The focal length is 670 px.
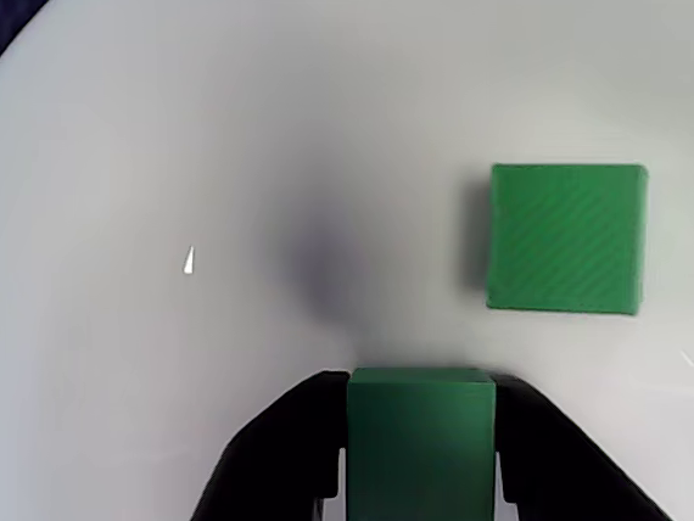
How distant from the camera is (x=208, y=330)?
0.125 meters

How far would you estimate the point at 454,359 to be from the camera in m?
0.108

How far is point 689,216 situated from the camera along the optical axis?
0.303 feet

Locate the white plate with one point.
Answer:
(202, 153)

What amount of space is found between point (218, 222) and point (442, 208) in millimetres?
43

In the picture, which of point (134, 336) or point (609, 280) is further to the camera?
point (134, 336)

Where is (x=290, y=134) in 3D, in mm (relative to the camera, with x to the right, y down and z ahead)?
(-10, -23, 119)

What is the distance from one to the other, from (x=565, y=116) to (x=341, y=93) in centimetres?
3.9

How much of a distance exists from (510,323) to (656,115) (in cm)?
4.1

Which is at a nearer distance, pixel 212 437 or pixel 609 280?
pixel 609 280

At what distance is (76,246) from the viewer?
0.440 ft

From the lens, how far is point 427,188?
10.9cm

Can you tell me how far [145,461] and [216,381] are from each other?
29mm

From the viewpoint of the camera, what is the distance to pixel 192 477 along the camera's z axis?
0.419ft

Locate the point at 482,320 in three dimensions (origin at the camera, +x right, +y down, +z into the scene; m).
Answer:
(0.022, 0.010, 0.106)

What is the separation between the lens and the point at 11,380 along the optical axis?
0.468ft

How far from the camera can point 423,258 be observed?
110 millimetres
